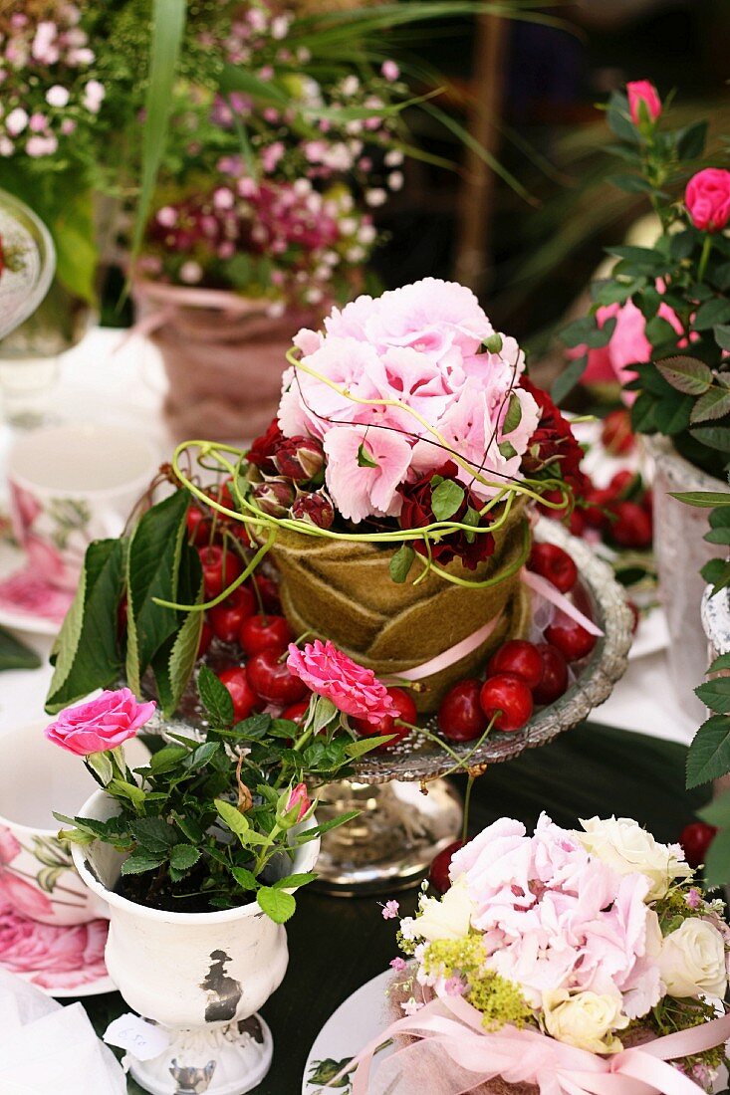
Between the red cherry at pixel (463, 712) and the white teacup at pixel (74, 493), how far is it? 27.1cm
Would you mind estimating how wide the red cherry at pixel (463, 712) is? 2.5cm
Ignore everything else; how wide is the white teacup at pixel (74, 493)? 8.2cm
